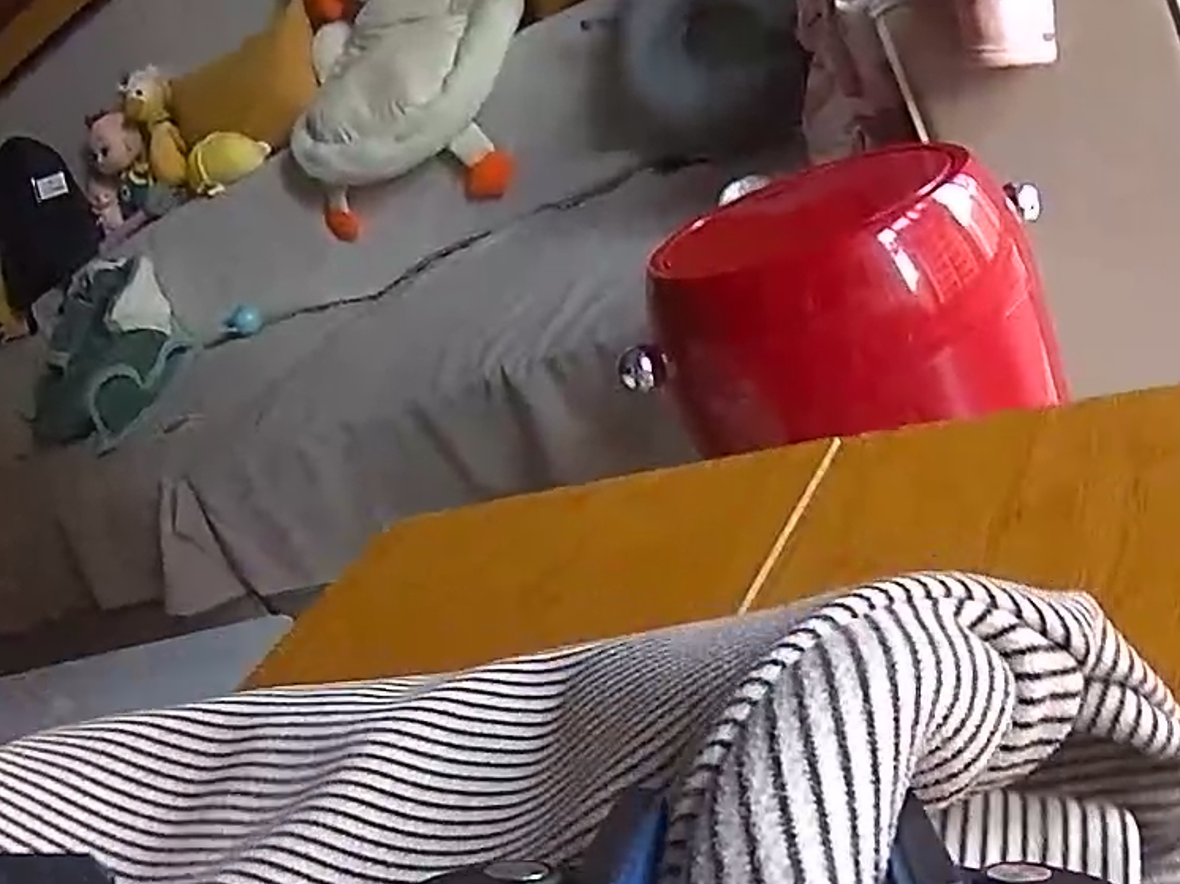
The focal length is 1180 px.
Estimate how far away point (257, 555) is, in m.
1.437
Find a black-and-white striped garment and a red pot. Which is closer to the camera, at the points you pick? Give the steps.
Black-and-white striped garment: at (786, 736), depth: about 11.7 cm
Red pot: at (866, 293), depth: about 66.5 cm
Comparison: 11.7 < 66.5
Closer to the camera: black-and-white striped garment
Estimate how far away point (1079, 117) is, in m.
0.837
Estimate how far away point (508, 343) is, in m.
1.183
